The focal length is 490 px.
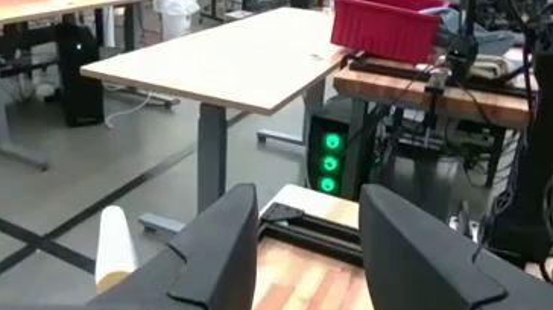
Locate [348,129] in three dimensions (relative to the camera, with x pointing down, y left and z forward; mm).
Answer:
(-124, -349, 2395)

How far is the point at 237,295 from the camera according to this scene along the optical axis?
0.077m

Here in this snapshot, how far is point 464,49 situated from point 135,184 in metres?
1.838

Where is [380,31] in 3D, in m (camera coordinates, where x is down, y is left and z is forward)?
(-0.510, -0.427, 2.001)

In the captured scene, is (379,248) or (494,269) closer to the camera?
(494,269)

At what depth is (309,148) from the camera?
100.18 inches

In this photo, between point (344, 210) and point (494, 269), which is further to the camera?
point (344, 210)

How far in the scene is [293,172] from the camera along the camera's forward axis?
297.9 cm

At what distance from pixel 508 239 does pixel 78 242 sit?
2000 millimetres

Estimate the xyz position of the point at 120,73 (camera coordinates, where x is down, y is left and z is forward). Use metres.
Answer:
(-0.286, 0.547, 1.704)

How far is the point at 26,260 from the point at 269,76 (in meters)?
1.313

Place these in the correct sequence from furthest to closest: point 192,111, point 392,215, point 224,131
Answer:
point 192,111 > point 224,131 > point 392,215

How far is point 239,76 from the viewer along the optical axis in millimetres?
1750

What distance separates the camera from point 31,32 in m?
3.386

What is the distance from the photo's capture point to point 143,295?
6.1 cm

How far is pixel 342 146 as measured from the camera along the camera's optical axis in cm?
242.1

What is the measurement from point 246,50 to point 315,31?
1.993 ft

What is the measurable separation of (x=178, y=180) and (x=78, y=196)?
0.543 metres

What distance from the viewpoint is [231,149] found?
10.542 feet

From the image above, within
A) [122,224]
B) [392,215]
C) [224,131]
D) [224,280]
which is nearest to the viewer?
[224,280]

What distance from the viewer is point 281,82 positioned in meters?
1.718

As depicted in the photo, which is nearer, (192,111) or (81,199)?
(81,199)

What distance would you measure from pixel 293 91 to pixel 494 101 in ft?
2.248
